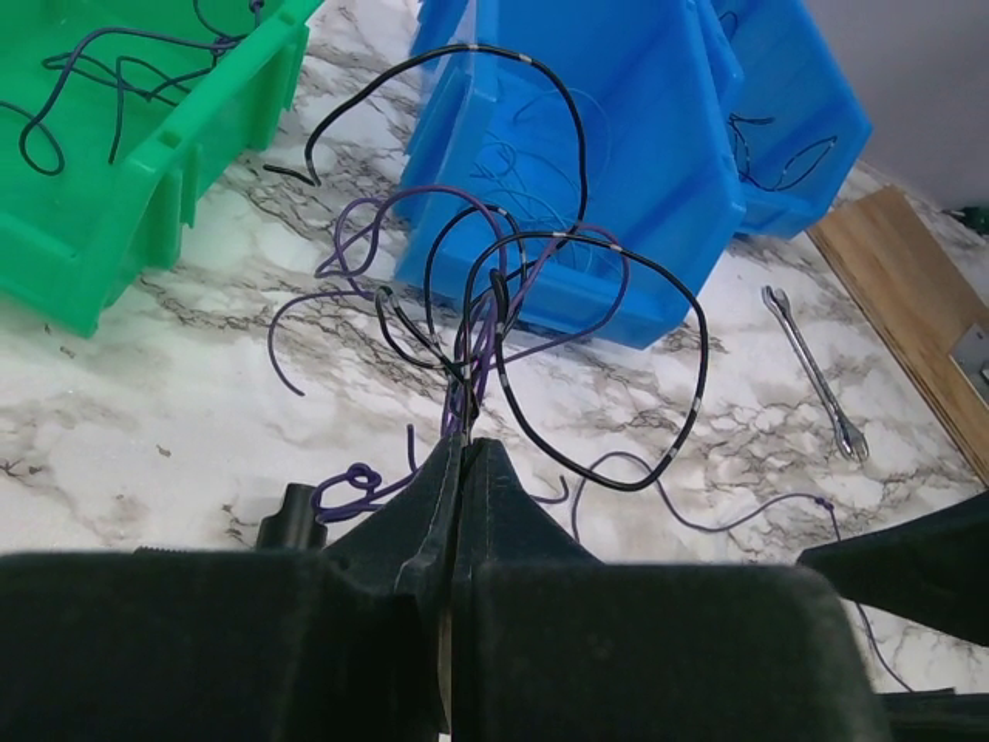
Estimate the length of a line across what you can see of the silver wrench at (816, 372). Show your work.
True span ~ 15.0 cm
Endpoints: (773, 287), (861, 461)
Apparent span = sqrt((861 - 773)**2 + (461 - 287)**2) = 195 px
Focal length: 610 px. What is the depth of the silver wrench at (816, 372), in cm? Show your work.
Distance from the camera = focal length * true span / apparent span = 610 * 15.0 / 195 = 46.9 cm
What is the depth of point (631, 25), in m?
0.40
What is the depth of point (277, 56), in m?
0.26
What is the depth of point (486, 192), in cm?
37.4
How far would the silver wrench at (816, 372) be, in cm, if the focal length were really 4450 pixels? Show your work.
Distance from the camera = focal length * true span / apparent span = 4450 * 15.0 / 195 = 342.3 cm
